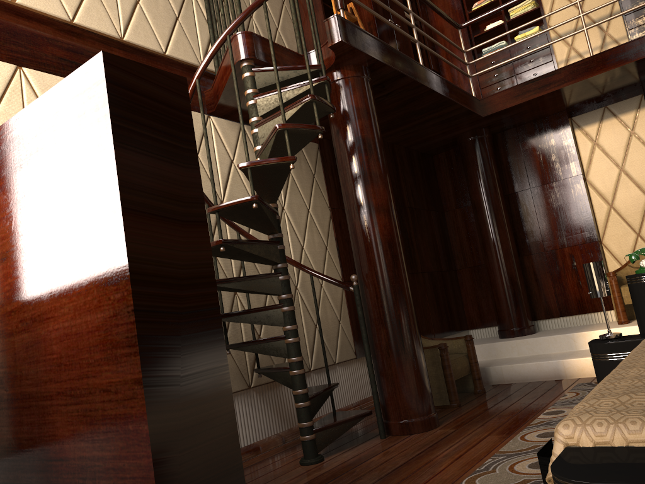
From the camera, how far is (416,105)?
430 cm

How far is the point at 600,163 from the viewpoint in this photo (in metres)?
4.99

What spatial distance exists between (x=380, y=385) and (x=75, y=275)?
6.75 ft

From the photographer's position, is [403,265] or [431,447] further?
[403,265]

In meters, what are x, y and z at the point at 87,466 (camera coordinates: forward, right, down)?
(1.60, -0.67, 0.64)

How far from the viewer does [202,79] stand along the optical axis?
3823 millimetres

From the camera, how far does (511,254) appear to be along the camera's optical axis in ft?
16.5

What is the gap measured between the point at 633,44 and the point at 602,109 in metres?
0.86

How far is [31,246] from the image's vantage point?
1.81m

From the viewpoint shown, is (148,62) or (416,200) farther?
(416,200)

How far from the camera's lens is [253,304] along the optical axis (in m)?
3.59

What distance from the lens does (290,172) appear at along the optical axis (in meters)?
4.24

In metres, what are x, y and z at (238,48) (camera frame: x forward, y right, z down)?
(3.14, -0.47, -1.09)

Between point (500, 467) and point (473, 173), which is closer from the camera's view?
point (500, 467)

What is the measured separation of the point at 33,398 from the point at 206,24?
285 cm

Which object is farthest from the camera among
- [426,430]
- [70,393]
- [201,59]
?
[201,59]

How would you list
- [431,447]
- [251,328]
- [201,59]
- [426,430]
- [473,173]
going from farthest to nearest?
[473,173], [201,59], [251,328], [426,430], [431,447]

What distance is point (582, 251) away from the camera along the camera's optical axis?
498 cm

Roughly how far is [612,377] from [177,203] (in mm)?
1418

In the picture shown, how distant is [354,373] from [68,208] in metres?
3.05

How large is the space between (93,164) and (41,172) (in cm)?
29

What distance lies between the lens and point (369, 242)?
10.8ft

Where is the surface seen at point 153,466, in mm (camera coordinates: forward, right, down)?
(1423, -431, 572)
